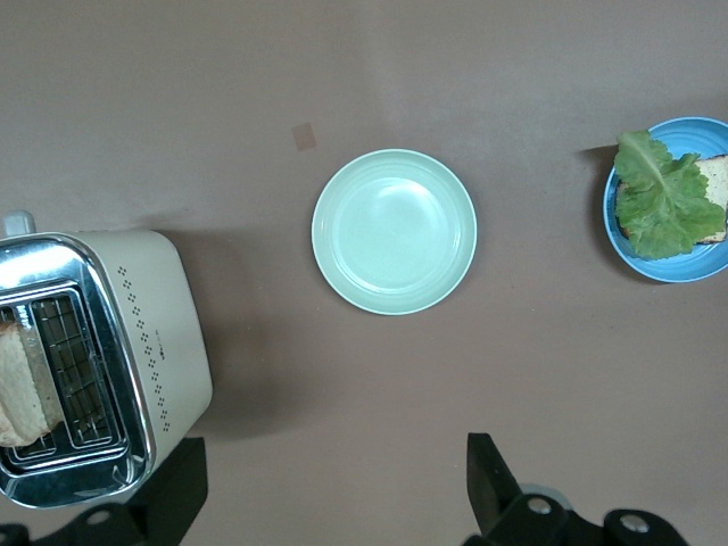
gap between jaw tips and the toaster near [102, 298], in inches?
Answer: roughly 12.3 inches
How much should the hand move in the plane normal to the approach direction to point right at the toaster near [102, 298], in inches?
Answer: 8.7 inches left, then 1.0 inches up
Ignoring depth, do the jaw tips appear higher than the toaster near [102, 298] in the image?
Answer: no
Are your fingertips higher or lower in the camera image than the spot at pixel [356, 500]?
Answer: higher
